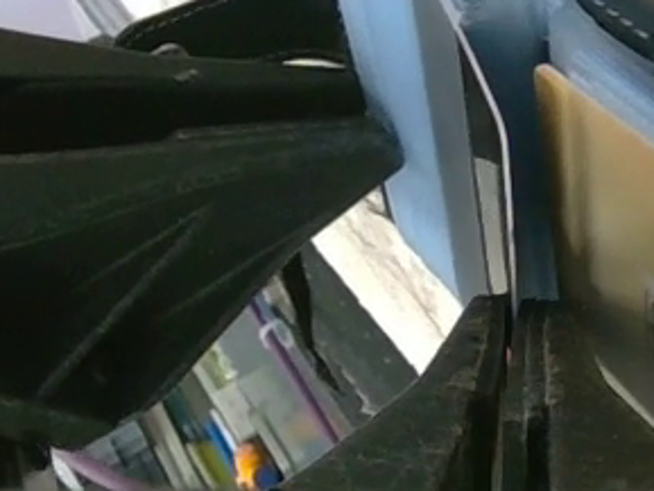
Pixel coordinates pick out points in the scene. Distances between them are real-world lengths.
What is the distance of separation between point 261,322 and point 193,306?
351mm

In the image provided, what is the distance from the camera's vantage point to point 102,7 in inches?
23.33

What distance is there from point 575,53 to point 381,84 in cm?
7.0

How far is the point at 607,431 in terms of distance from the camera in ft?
0.29

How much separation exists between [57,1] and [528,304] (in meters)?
0.64

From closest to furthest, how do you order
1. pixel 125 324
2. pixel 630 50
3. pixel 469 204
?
pixel 630 50
pixel 469 204
pixel 125 324

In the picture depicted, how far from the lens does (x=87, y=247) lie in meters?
0.18

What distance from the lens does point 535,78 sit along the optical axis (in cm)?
12.6

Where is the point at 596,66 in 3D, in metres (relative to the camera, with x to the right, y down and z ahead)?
(0.032, -0.022, 0.114)

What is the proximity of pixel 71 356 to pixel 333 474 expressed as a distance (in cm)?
11.9

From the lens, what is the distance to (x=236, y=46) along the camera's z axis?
21.4 centimetres

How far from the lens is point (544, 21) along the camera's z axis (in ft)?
0.41

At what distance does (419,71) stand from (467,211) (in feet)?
0.08

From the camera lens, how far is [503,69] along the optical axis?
129mm

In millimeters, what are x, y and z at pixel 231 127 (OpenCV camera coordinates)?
(-16, -22, 187)

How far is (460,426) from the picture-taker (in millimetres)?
93

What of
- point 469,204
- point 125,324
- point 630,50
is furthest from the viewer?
point 125,324

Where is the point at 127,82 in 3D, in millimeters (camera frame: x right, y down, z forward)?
(-34, -29, 186)

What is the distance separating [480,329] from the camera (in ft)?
0.41

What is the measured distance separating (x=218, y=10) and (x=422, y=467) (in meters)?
0.15

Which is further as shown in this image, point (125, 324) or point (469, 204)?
point (125, 324)

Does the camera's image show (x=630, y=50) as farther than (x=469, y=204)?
No
